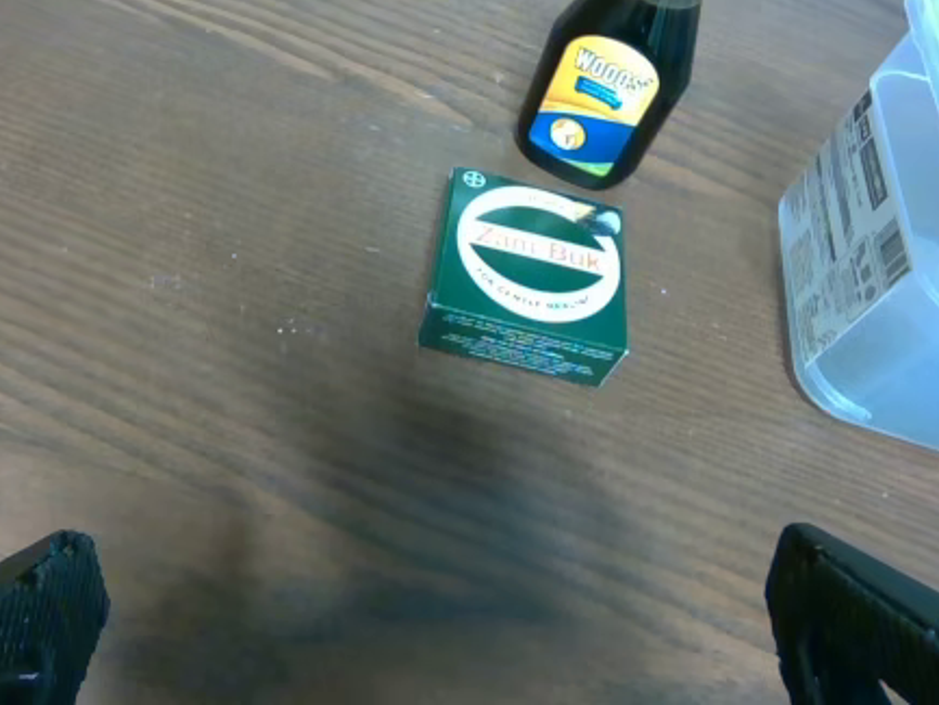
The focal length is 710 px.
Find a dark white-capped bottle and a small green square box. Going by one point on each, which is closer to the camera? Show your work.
Dark white-capped bottle: at (601, 100), depth ≈ 25.9 cm
Small green square box: at (528, 280), depth ≈ 22.6 cm
Depths: 22.6 < 25.9
Closer to the camera: small green square box
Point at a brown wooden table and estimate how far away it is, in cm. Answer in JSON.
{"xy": [46, 250], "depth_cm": 22.9}
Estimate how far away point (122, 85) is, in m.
0.27
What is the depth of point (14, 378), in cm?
20.4
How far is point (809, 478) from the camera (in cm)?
23.6
